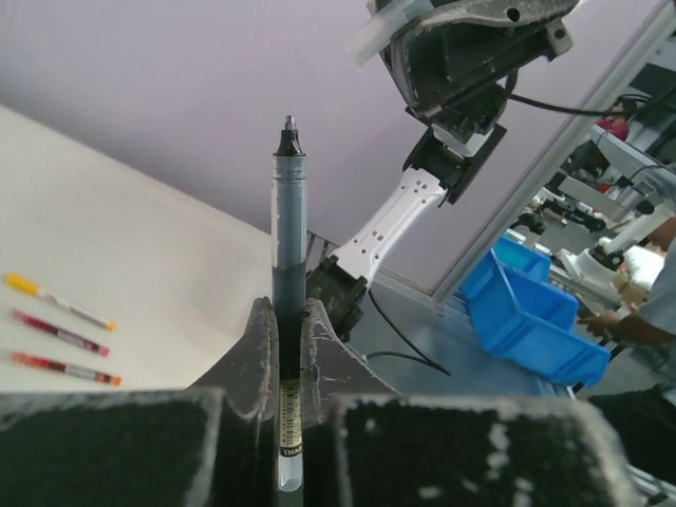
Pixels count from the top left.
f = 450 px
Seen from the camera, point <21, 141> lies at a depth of 726 mm.
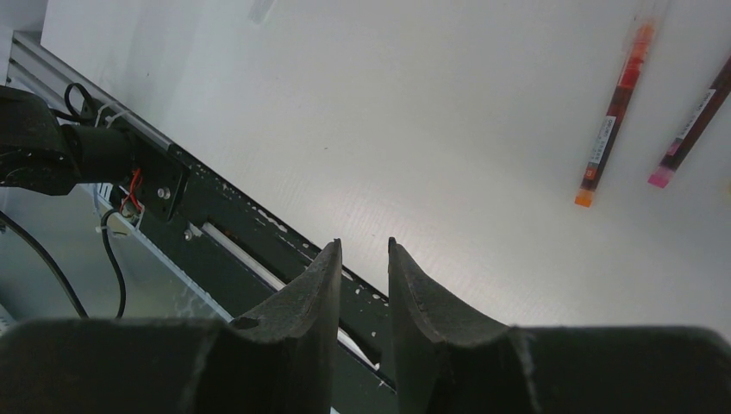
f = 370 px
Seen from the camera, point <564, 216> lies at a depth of 251 mm.
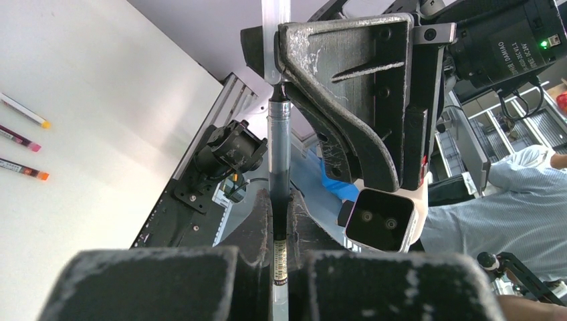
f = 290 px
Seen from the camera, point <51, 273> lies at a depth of 343 mm.
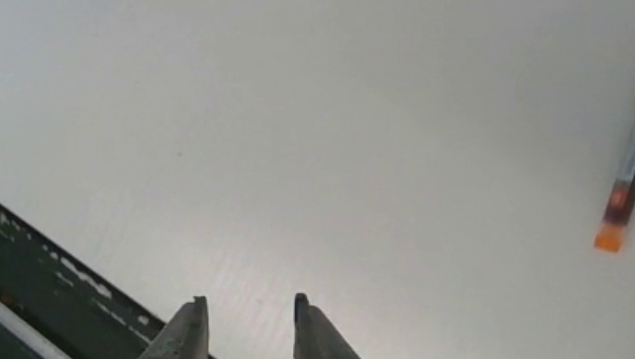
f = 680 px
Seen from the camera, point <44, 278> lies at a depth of 374 mm.
